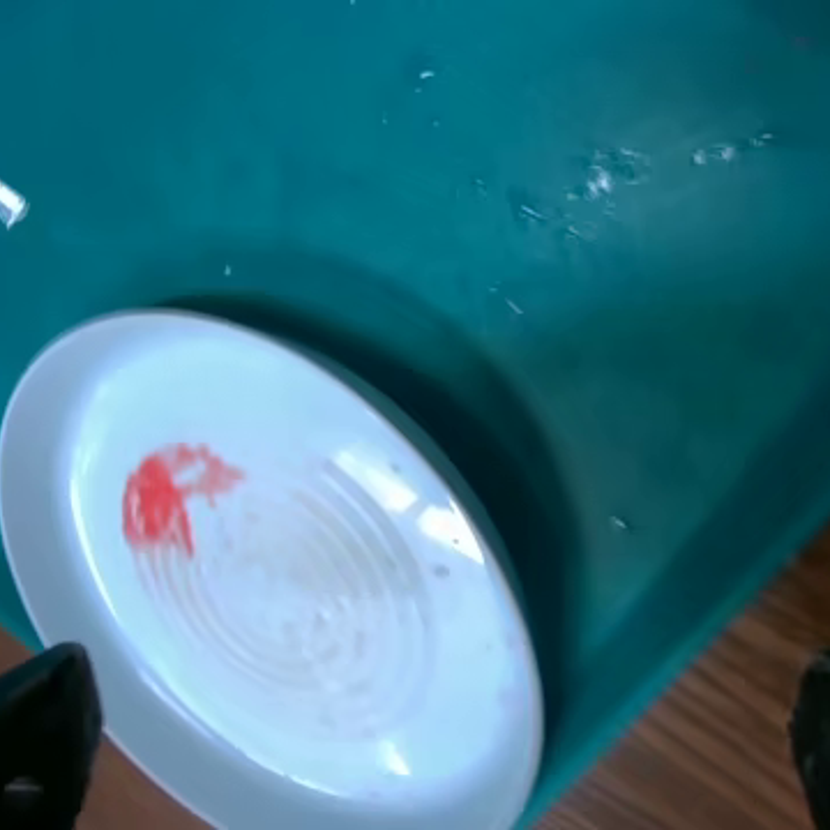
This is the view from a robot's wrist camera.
Query: Operator check: the white plate at pixel <247, 545> left or right of TCP?
Result: left
Query: Need depth of the white plate at pixel <247, 545> from the camera. (Unit: cm) Leave out the unit.
Result: 21.9
